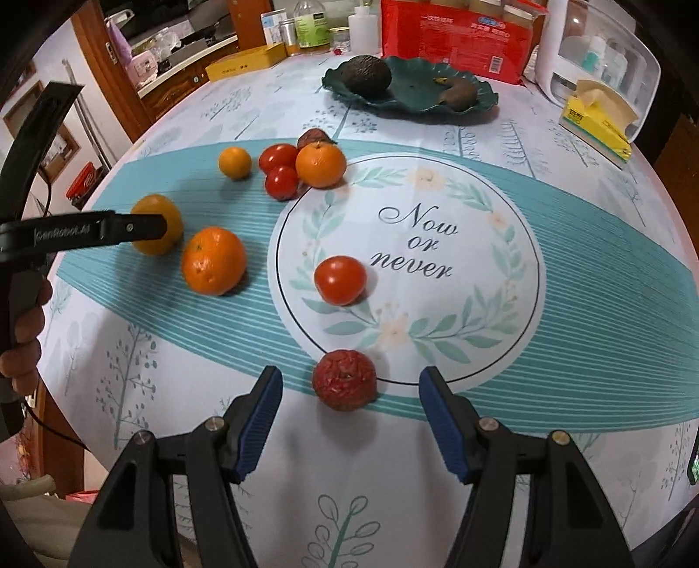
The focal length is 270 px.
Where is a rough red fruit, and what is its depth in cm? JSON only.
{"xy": [343, 379], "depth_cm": 11.6}
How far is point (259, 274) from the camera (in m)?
0.17
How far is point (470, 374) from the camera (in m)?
0.14
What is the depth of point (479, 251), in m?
0.17
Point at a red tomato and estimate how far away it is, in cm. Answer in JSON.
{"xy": [341, 279], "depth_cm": 14.2}
